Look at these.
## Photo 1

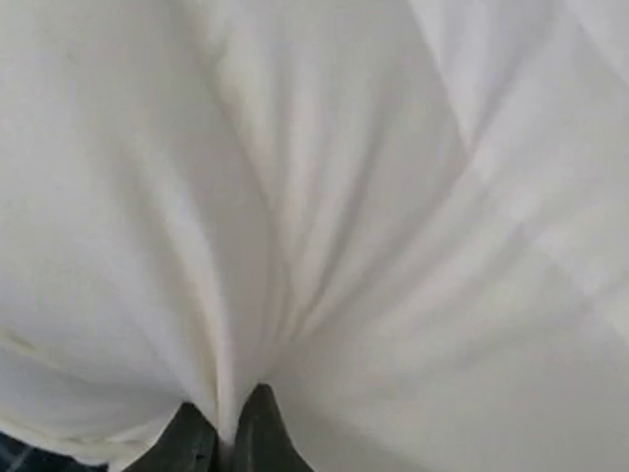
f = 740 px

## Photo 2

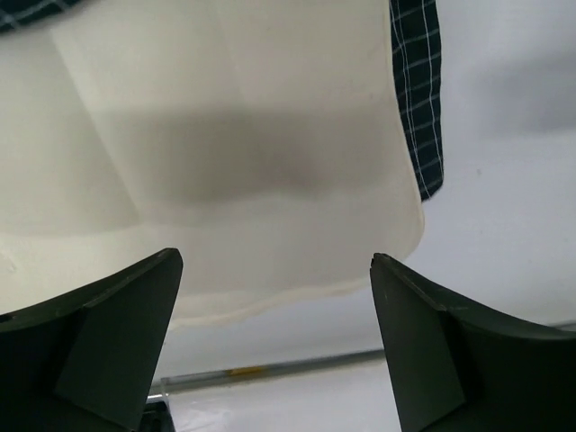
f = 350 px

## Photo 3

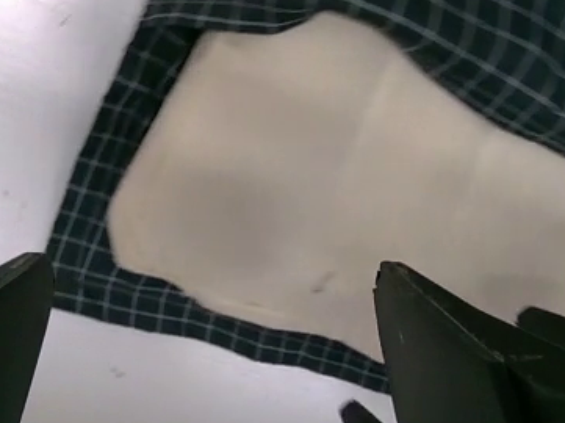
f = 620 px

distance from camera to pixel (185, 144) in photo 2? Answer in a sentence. The range from the camera to pixel (185, 144) in photo 2 is 23.5 centimetres.
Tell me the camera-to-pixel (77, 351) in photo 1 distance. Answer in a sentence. Pixel (77, 351) in photo 1 appears at a camera distance of 19.0 centimetres.
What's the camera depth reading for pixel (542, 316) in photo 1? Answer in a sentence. Along the camera's viewing axis, pixel (542, 316) in photo 1 is 24.4 centimetres out.
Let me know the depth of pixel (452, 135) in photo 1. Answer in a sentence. Along the camera's viewing axis, pixel (452, 135) in photo 1 is 24.9 centimetres out.
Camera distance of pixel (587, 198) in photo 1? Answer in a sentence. Pixel (587, 198) in photo 1 lies at roughly 24.9 centimetres from the camera.
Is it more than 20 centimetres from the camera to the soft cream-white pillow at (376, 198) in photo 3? Yes.
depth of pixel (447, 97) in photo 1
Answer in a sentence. From the lens, pixel (447, 97) in photo 1 is about 25.0 centimetres away.
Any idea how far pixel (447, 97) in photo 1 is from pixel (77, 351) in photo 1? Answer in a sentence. Measured point to point, pixel (447, 97) in photo 1 and pixel (77, 351) in photo 1 are 14.4 centimetres apart.
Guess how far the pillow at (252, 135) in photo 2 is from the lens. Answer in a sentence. Measured from the camera, the pillow at (252, 135) in photo 2 is 23.9 centimetres away.
